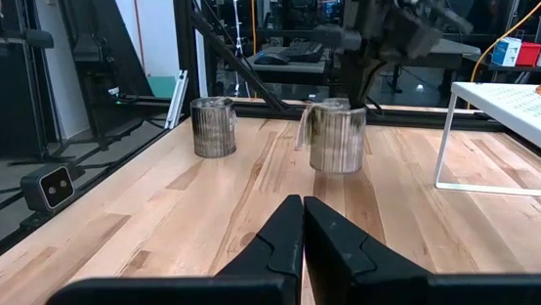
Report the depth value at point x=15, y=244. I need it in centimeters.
35.0 cm

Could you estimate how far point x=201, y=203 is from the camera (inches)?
16.8 in

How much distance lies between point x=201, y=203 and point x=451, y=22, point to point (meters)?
0.382 m

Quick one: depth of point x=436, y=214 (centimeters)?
40.5 cm

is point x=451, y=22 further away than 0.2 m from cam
yes

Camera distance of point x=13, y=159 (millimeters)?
2615 mm

